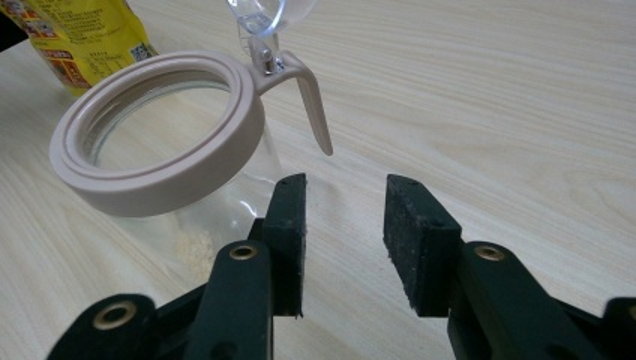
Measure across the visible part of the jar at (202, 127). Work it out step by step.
Physical size ≈ 7.8 cm
Edge pixels: (112, 218), (257, 72)
Size in pixels = √((257 - 112)² + (218 - 72)²) = 206 px
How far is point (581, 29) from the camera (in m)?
0.274
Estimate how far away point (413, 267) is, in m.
0.080
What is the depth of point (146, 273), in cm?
18.7
